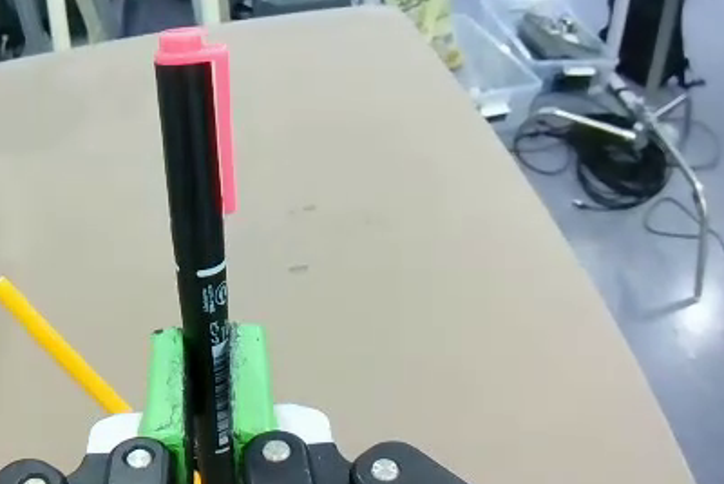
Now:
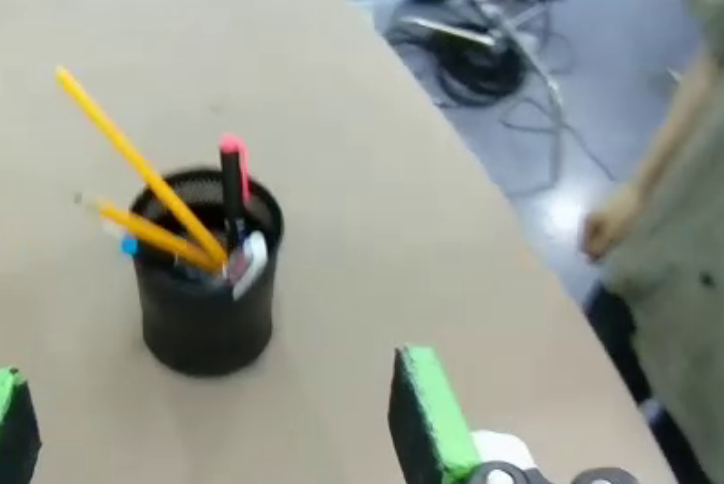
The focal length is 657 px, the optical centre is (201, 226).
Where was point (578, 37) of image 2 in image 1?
[719, 126]
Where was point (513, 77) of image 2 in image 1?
[656, 174]
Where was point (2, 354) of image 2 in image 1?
out of view
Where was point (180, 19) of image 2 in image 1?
[273, 138]
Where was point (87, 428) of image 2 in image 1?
out of view
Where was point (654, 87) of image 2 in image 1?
out of view
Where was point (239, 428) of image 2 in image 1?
out of view
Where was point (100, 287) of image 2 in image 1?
out of view
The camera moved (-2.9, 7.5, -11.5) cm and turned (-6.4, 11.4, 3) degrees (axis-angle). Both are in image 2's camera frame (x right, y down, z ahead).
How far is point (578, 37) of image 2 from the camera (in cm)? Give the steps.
Match in image 1: (719, 126)
Lens distortion: too large to triangulate
Depth by eye ~ 220.5 cm
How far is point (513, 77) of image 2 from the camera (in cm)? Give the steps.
Match in image 1: (656, 174)
Lens distortion: too large to triangulate
Depth by eye ~ 194.2 cm
